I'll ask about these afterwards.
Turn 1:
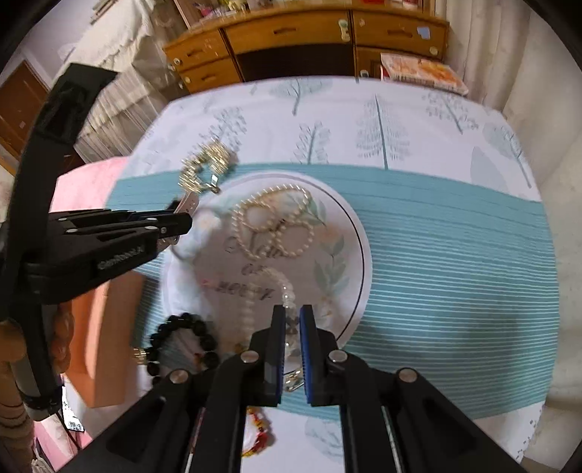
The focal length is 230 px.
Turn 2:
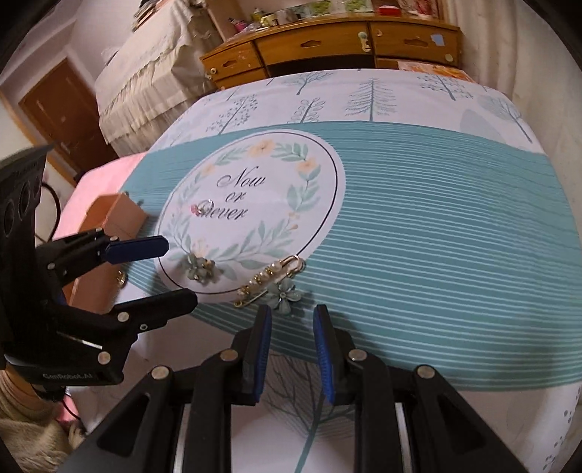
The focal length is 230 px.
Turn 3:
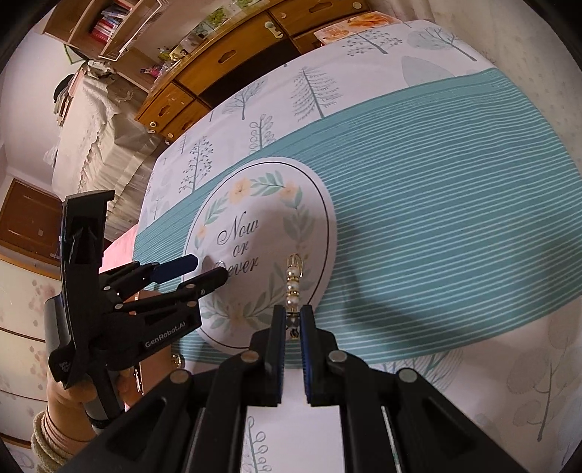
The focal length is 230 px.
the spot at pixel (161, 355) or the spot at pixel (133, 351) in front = spot at pixel (133, 351)
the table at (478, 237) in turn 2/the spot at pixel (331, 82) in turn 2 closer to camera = table at (478, 237) in turn 2
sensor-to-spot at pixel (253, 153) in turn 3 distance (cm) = 25.9
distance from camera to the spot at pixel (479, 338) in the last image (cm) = 9.3
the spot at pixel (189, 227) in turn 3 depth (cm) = 28.6
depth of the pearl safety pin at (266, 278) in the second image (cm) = 15.0
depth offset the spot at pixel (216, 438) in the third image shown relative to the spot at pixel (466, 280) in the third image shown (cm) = -7.2
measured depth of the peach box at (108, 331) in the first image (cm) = 16.1
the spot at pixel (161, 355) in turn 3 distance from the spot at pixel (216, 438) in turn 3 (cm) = 24.9
